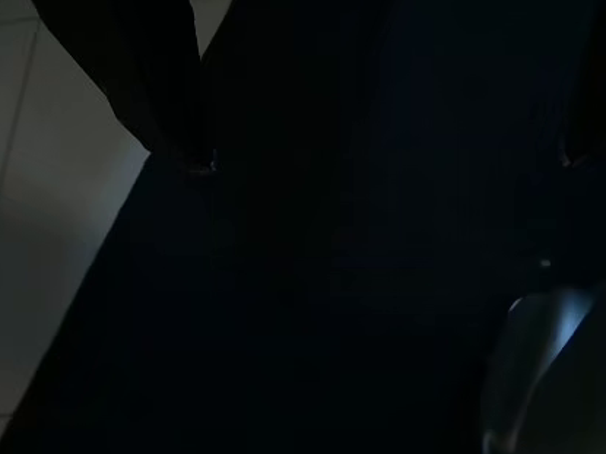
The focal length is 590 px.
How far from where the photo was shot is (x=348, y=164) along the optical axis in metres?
0.40

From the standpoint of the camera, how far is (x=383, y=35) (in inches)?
16.81

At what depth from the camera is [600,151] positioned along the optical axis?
0.11 meters

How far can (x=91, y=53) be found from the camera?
0.08 metres
